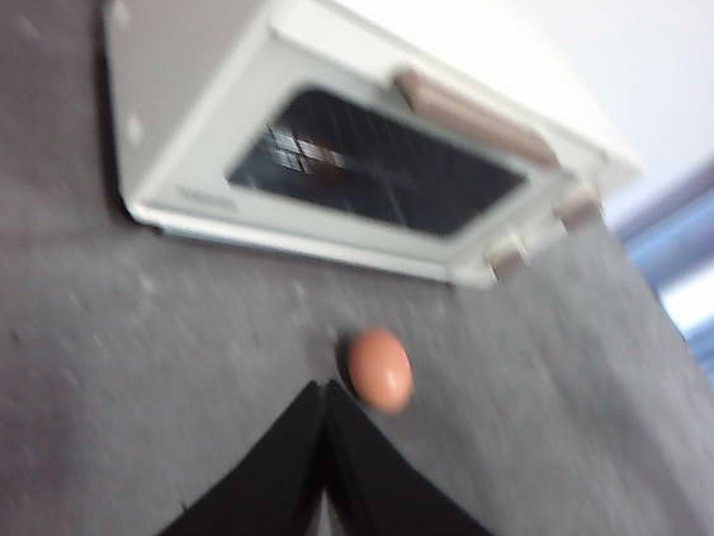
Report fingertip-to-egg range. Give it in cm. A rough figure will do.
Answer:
28
